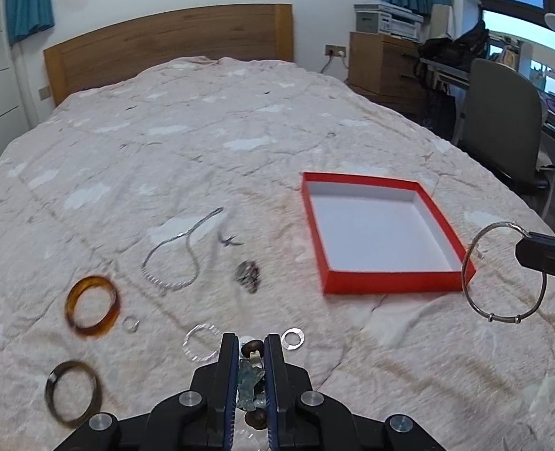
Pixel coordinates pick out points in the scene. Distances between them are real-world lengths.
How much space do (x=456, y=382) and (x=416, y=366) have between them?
5.1 cm

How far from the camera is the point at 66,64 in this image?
48.50 inches

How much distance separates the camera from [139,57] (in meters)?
1.397

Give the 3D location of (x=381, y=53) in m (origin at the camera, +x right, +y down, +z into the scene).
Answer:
(0.669, -1.099, 1.518)

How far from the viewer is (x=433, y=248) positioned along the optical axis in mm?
385

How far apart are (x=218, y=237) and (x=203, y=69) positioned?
1.268 metres

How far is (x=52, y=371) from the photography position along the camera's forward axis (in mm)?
212

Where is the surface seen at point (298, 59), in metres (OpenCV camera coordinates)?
(0.169, -1.159, 1.778)

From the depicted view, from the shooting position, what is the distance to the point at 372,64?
163.7cm

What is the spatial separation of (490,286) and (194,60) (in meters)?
1.581

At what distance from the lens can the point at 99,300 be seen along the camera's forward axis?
0.284 m

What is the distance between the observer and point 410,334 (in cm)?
26.5

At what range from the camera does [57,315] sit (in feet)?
0.857

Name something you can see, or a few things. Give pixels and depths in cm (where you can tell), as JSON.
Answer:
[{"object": "box", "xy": [385, 279], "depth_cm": 29.2}, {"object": "amber bangle", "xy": [92, 307]}, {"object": "silver chain", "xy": [173, 253]}, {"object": "dark bangle", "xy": [73, 392]}, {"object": "beaded bracelet", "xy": [251, 385]}]

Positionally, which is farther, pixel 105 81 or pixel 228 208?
pixel 105 81

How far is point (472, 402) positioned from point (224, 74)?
56.98 inches

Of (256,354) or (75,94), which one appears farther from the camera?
(75,94)

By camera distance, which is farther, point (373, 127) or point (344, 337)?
point (373, 127)
